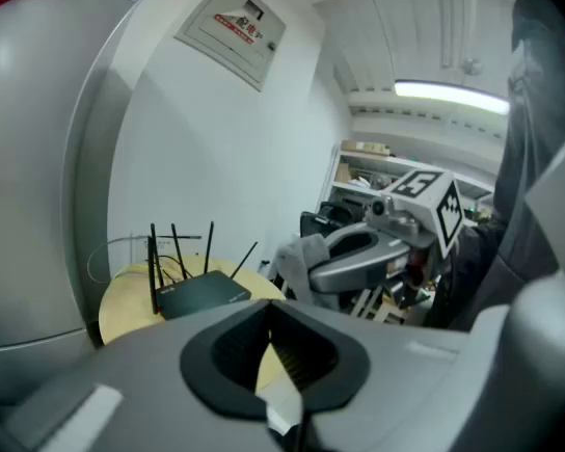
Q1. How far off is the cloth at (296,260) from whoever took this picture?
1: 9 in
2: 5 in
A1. 2: 5 in

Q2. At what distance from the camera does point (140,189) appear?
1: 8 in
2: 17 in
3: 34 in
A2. 2: 17 in

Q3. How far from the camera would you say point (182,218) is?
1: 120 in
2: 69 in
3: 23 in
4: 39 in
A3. 3: 23 in

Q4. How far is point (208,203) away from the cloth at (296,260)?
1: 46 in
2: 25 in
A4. 2: 25 in

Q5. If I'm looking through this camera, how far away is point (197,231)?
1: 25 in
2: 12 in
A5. 1: 25 in

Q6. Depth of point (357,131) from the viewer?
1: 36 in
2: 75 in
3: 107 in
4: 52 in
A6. 2: 75 in

